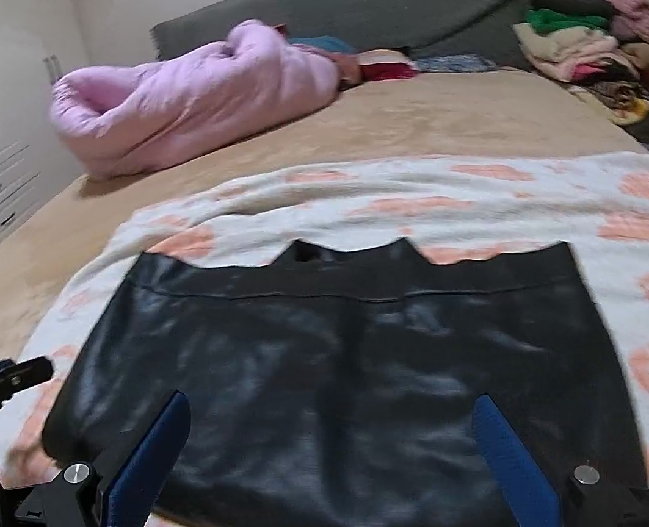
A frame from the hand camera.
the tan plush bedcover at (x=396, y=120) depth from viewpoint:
0.90 m
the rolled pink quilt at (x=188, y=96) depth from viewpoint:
0.89 m
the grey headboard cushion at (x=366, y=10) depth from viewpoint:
1.61 m
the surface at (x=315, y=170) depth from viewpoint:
0.64 m
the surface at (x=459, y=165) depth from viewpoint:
0.58 m
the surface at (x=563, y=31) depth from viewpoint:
1.08 m
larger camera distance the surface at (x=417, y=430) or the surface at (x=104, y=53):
the surface at (x=104, y=53)
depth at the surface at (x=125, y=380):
0.28 m
